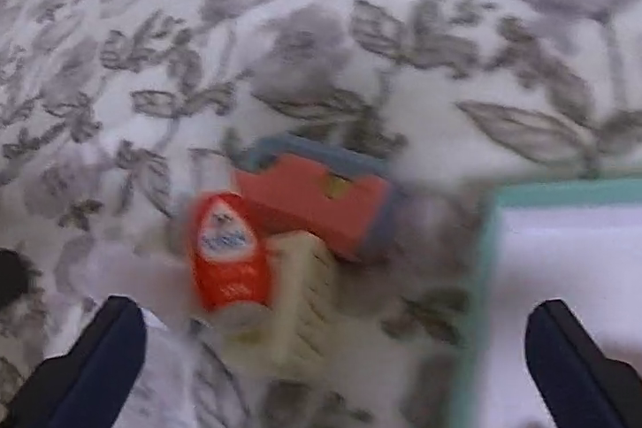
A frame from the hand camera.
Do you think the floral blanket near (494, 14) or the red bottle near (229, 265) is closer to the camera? red bottle
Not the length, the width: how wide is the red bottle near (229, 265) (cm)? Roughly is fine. 3
